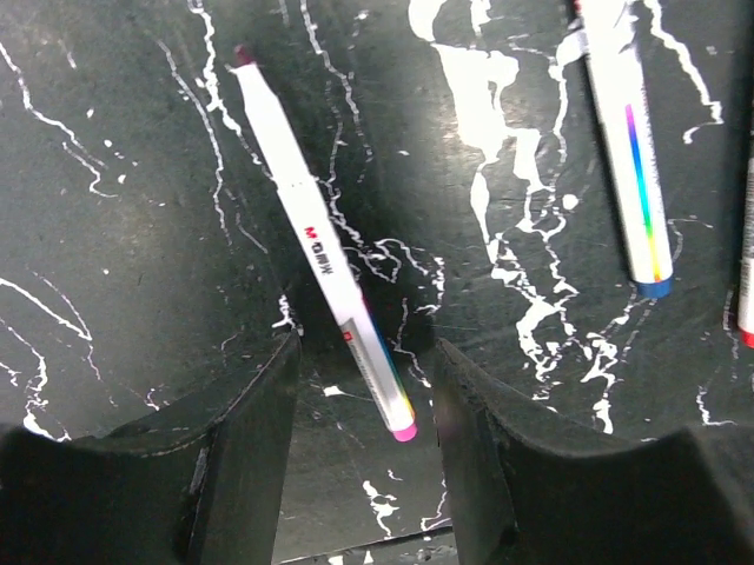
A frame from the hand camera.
Roughly how long would you say the white pen is?
Answer: 130 mm
